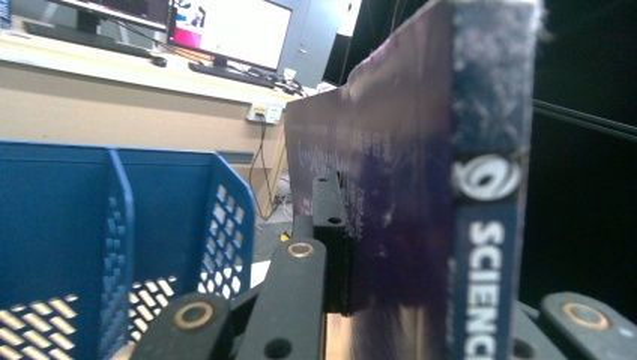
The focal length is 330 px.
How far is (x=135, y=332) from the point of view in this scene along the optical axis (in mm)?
335

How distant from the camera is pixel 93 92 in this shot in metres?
1.20

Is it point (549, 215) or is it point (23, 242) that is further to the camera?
point (549, 215)

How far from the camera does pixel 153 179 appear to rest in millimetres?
272

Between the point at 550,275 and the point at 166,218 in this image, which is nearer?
the point at 166,218

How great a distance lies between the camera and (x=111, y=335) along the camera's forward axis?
23.5cm

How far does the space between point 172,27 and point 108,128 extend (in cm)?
62.4

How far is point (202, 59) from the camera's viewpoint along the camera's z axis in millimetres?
1759

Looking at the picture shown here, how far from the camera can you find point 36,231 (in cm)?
23.7

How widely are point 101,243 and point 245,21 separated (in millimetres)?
1745

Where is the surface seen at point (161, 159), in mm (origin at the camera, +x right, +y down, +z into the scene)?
(-131, -17, 269)

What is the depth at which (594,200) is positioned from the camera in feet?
3.18

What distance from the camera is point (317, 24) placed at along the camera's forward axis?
4.88 meters

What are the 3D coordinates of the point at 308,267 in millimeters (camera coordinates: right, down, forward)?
(-2, 19, 70)

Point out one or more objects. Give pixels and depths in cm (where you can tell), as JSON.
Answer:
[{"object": "rack", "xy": [113, 225], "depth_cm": 23.3}, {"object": "magazine", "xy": [419, 195]}]

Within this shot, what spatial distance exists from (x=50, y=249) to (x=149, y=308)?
0.12 metres

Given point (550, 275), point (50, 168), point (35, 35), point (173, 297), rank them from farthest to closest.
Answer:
point (35, 35) → point (550, 275) → point (173, 297) → point (50, 168)

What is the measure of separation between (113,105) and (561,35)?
1.61 metres
